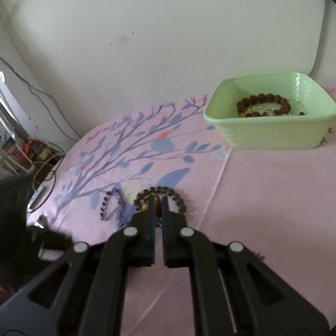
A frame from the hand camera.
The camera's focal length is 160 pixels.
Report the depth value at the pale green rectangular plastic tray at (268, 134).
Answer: 5.7 in.
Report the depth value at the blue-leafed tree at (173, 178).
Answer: 8.2 in.
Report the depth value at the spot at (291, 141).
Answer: 5.4 in.
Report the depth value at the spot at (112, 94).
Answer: 17.2 in.
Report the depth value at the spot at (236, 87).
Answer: 9.9 in.
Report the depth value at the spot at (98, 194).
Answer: 10.0 in.
